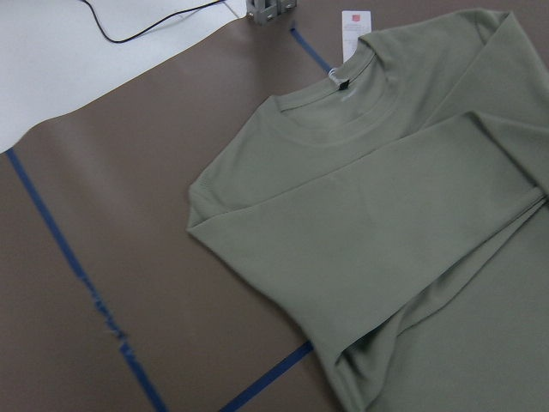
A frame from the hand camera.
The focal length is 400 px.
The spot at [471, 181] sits forty-seven centimetres from the camera.
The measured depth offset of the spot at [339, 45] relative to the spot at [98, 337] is thirteen centimetres.
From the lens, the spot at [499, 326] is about forty-one centimetres away.
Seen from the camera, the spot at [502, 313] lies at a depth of forty-one centimetres.
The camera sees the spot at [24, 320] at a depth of forty-two centimetres.
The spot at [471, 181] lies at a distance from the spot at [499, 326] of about sixteen centimetres.
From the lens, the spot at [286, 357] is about forty centimetres away.
